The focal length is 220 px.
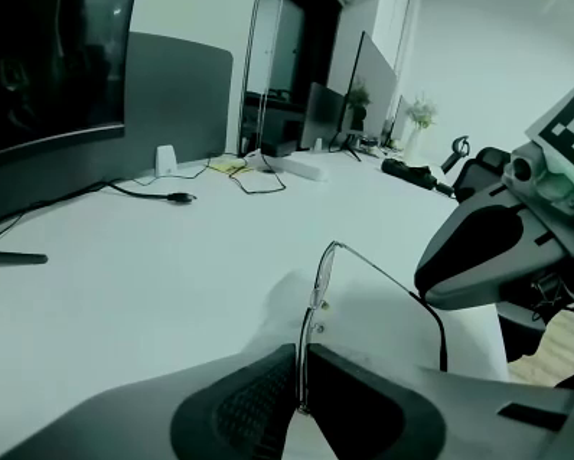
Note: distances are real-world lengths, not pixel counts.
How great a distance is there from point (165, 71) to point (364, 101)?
81.6 centimetres

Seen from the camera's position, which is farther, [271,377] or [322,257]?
[322,257]

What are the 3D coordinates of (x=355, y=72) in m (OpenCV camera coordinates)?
(0.239, -0.573, 0.676)

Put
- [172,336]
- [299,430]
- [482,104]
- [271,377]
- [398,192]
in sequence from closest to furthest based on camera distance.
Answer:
[271,377] < [299,430] < [172,336] < [398,192] < [482,104]

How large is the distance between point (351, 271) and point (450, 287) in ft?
0.408

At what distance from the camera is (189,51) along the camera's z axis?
0.334m

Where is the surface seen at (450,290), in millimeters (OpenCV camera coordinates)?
(114, 42, 126)

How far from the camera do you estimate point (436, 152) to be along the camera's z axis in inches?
82.65

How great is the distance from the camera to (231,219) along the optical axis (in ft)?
1.004

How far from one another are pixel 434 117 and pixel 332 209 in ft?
3.524

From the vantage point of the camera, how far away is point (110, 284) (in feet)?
0.569

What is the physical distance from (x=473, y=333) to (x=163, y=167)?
1.834 ft

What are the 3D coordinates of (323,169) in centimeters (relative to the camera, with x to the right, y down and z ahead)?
(8.9, -14.9, 52.0)

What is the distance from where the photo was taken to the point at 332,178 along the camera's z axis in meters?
0.570

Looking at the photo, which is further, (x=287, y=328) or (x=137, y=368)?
(x=287, y=328)

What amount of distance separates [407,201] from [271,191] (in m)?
0.360

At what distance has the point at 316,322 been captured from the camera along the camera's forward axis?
177mm

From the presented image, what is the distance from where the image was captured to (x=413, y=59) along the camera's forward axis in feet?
6.548

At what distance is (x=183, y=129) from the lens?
411 millimetres

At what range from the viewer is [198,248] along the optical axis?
24.1 cm

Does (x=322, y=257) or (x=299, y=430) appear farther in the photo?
(x=322, y=257)

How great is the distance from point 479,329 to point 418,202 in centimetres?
42.9

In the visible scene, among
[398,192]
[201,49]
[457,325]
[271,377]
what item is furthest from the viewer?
[398,192]
